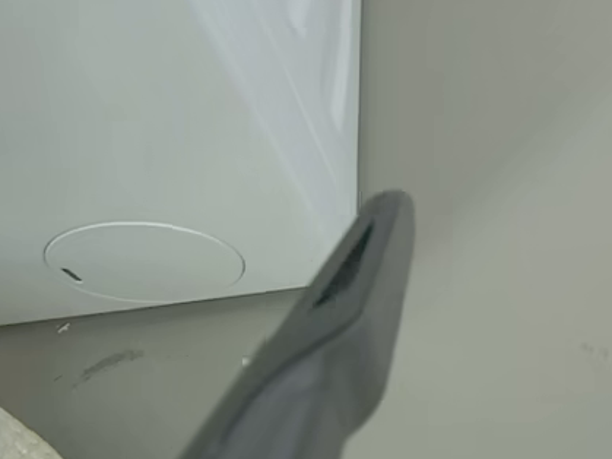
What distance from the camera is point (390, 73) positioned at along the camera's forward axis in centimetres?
68.8

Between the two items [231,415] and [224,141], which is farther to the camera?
[224,141]

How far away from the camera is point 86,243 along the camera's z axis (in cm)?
49.8

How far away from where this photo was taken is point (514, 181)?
22.94 inches

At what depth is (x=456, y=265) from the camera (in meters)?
0.560

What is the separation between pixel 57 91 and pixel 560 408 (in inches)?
13.88

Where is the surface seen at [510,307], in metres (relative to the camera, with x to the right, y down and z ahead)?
(0.148, 0.060, 0.528)

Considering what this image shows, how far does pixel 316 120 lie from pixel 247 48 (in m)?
0.129

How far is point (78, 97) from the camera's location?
15.02 inches

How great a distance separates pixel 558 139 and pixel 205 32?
0.356 meters

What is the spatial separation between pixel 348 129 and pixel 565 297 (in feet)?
0.740

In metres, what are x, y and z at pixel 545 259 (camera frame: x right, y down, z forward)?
(0.180, 0.025, 0.538)

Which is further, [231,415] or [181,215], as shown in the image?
[181,215]

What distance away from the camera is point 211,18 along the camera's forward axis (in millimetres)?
340

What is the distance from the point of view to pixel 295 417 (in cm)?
8.1

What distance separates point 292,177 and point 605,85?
333mm

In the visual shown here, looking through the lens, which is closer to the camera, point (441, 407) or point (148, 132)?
point (148, 132)

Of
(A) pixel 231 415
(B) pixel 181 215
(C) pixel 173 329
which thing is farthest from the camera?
(C) pixel 173 329

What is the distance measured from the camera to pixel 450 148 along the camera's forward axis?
0.620m

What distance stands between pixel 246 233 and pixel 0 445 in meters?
0.165

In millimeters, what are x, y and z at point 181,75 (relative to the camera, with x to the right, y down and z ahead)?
(-56, -73, 365)

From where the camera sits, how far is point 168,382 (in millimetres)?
582

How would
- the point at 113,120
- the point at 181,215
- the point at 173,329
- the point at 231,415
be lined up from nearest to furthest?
the point at 231,415, the point at 113,120, the point at 181,215, the point at 173,329
